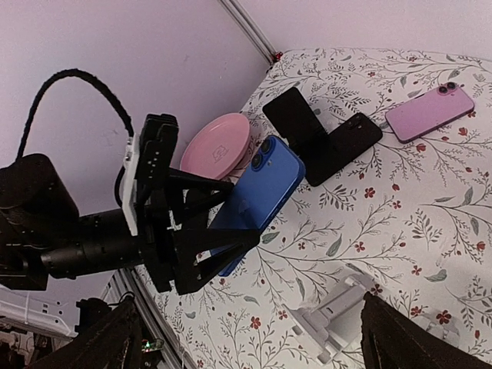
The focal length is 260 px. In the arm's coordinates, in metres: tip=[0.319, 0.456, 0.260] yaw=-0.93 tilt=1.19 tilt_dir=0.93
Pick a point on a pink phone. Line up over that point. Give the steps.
Pink phone: at (447, 103)
Spot straight below the gripper: (369, 329)
Gap right in the image ≈ 0.215 m
Gap up in the image ≈ 0.269 m
Image right, in the arm's axes = (cos(yaw), sin(yaw)) = (cos(-0.93), sin(-0.93)) = (0.598, -0.802)
Image up, in the arm's axes = (-sin(yaw), cos(yaw)) = (0.802, 0.598)
Move = gap right × image right + gap up × image up = 0.215 × (0.598, -0.802) + 0.269 × (0.802, 0.598) = (0.344, -0.012) m
Goal = tip + move = (0.319, 0.456) + (0.344, -0.012) = (0.663, 0.444) m
Length of the move = √(0.344² + (-0.012)²) = 0.344 m
Already lined up (within 0.02 m)? 0.344 ≥ 0.02, so no
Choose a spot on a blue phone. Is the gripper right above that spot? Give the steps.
Blue phone: at (275, 172)
Spot straight below the gripper: (369, 329)
Gap right in the image ≈ -0.022 m
Gap up in the image ≈ 0.134 m
Image right, in the arm's axes = (cos(yaw), sin(yaw)) = (cos(-0.93), sin(-0.93)) = (0.598, -0.802)
Image up, in the arm's axes = (-sin(yaw), cos(yaw)) = (0.802, 0.598)
Move = gap right × image right + gap up × image up = -0.022 × (0.598, -0.802) + 0.134 × (0.802, 0.598) = (0.094, 0.098) m
Goal = tip + move = (0.319, 0.456) + (0.094, 0.098) = (0.413, 0.554) m
Length of the move = √(0.094² + 0.098²) = 0.136 m
Lined up (within 0.02 m)? 0.136 ≥ 0.02, so no
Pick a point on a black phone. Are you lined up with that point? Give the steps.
Black phone: at (325, 153)
Spot straight below the gripper: (369, 329)
Gap right in the image ≈ -0.007 m
Gap up in the image ≈ 0.277 m
Image right, in the arm's axes = (cos(yaw), sin(yaw)) = (cos(-0.93), sin(-0.93)) = (0.598, -0.802)
Image up, in the arm's axes = (-sin(yaw), cos(yaw)) = (0.802, 0.598)
Move = gap right × image right + gap up × image up = -0.007 × (0.598, -0.802) + 0.277 × (0.802, 0.598) = (0.218, 0.171) m
Goal = tip + move = (0.319, 0.456) + (0.218, 0.171) = (0.537, 0.627) m
Length of the move = √(0.218² + 0.171²) = 0.277 m
Lined up (within 0.02 m)? 0.277 ≥ 0.02, so no
